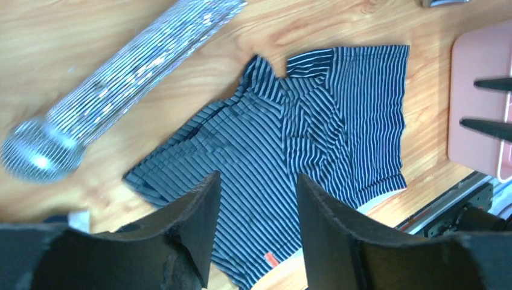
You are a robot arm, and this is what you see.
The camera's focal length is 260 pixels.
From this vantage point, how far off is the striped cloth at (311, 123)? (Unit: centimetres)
32.8 cm
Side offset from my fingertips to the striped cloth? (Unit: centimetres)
Right: 6.5 cm
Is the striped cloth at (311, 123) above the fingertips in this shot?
Yes
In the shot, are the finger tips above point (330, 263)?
Yes
